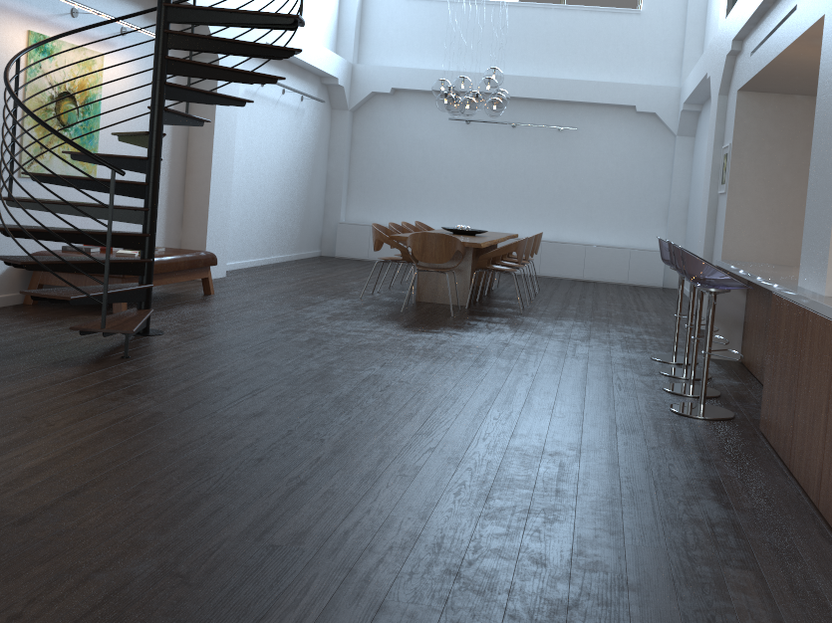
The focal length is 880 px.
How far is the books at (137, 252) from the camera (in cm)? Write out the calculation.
Edges: (119, 252), (162, 250)
True size ≈ 40.1 cm
Apparent size = √((162 − 119)² + (252 − 250)²) = 43 px
Depth = focal length × true size / apparent size = 880 × 40.1 / 43 = 820.7 cm
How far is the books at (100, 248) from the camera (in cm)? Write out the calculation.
Edges: (82, 247), (121, 249)
True size ≈ 36.2 cm
Apparent size = √((121 − 82)² + (249 − 247)²) = 39 px
Depth = focal length × true size / apparent size = 880 × 36.2 / 39 = 816.8 cm
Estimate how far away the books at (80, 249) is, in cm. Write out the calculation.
Edges: (61, 246), (103, 250)
True size ≈ 37.1 cm
Apparent size = √((103 − 61)² + (250 − 246)²) = 42 px
Depth = focal length × true size / apparent size = 880 × 37.1 / 42 = 777.3 cm
